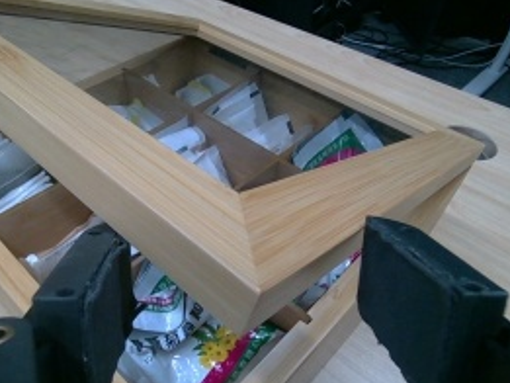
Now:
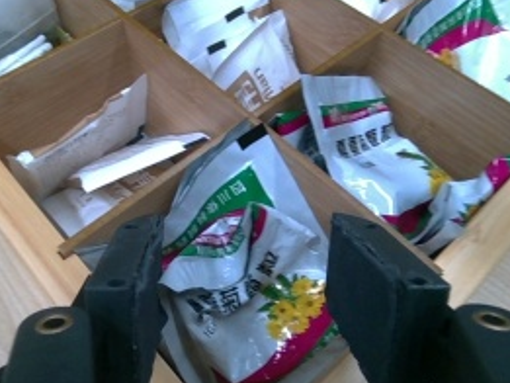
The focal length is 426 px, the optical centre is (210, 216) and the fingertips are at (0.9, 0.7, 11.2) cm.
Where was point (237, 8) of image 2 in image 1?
[182, 147]
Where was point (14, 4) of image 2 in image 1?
[22, 152]
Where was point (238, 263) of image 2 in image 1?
[178, 314]
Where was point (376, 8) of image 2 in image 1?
[275, 145]
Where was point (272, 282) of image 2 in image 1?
[200, 327]
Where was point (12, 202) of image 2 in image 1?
[26, 288]
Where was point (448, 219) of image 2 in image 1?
[318, 285]
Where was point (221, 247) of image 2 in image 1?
[166, 306]
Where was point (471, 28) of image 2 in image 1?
[344, 153]
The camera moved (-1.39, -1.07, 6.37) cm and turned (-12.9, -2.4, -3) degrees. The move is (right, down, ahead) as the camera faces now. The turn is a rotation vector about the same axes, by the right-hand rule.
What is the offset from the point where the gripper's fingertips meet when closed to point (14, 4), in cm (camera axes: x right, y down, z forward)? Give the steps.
In image 1: (22, 152)
Lens distortion: small
With the camera's turn undone = (22, 152) rotated by (12.9, 2.4, 3) degrees = (38, 41)
Disparity in y = 41 - 4 = 37 px
Pixels from centre = 41 - 216 = -175 px
Depth = (focal length * move down - pixels from centre * move ahead) / disparity = (426 * (-1.07) - (-175) * 6.37) / 37 = (-455.82 - (-1114.75)) / 37 = 658.93 / 37 = 17.8 cm
Right of the camera = (x - centre x) * depth / focal length = (14 - 210) * 17.8 / 426 = -8.2 cm
Down from the camera = (y - centre y) * depth / focal length = (4 - 216) * 17.8 / 426 = -8.9 cm
Offset = (right, down, depth) - fingertips = (-8.2, -8.9, 17.8) - (0.9, 0.7, 11.2) = (-9.1, -9.6, 6.6) cm
Is that point where the fingertips would close? no
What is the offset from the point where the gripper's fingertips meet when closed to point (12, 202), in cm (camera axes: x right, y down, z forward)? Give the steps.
In image 1: (26, 288)
Lens distortion: small
With the camera's turn undone = (26, 288) rotated by (12.9, 2.4, 3) degrees = (48, 182)
Disparity in x = 48 - 12 = 36 px
Pixels from centre = 48 - 210 = -162 px
Depth = (focal length * move right - pixels from centre * move ahead) / disparity = (426 * (-1.39) - (-162) * 6.37) / 36 = (-592.14 - (-1031.94)) / 36 = 439.8 / 36 = 12.2 cm
Right of the camera = (x - centre x) * depth / focal length = (12 - 210) * 12.2 / 426 = -5.7 cm
Down from the camera = (y - centre y) * depth / focal length = (202 - 216) * 12.2 / 426 = -0.4 cm
Offset = (right, down, depth) - fingertips = (-5.7, -0.4, 12.2) - (0.9, 0.7, 11.2) = (-6.6, -1.1, 1.0) cm
Is that point where the fingertips would close? no
